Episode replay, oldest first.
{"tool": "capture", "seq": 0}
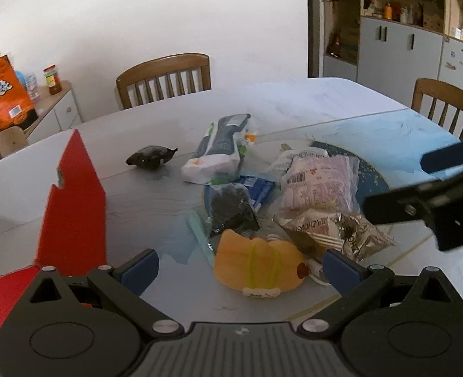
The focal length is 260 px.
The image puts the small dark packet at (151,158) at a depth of 0.348 metres.
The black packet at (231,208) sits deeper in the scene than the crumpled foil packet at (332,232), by 0.057 metres.
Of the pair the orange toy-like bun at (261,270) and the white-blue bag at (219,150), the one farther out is the white-blue bag.
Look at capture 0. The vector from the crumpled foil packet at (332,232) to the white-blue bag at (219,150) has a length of 0.167 metres.
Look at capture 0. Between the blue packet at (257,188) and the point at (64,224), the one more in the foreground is the point at (64,224).
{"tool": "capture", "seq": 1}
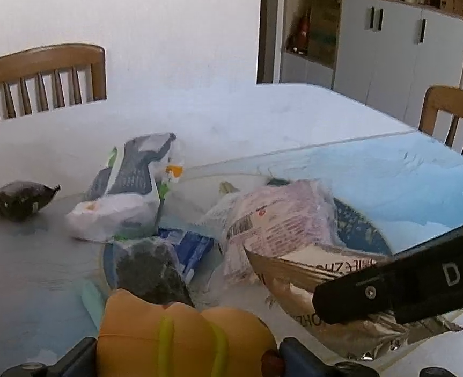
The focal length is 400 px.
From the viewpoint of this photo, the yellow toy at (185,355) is 0.125 metres away.
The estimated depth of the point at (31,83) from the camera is 1.101 metres.
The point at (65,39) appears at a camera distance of 1.111 metres.
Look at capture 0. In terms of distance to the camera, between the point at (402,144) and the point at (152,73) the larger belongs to the point at (152,73).
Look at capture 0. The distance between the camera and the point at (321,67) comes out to 2.804 metres.
